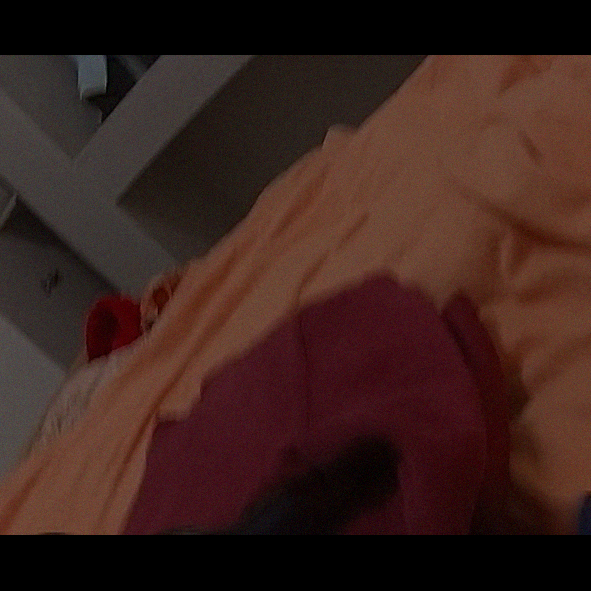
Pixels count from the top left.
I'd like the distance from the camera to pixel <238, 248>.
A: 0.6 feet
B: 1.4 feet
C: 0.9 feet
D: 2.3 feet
D: 2.3 feet
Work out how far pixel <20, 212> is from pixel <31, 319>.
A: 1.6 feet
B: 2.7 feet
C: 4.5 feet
A: 1.6 feet
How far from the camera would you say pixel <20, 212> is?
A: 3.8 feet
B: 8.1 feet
B: 8.1 feet
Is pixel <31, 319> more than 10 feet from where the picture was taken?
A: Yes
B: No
B: No
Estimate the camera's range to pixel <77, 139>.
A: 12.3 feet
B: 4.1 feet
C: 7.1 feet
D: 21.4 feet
C: 7.1 feet
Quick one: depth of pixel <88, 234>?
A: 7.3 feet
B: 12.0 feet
A: 7.3 feet
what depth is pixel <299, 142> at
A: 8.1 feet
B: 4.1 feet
A: 8.1 feet
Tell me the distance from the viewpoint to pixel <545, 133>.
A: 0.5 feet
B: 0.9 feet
B: 0.9 feet
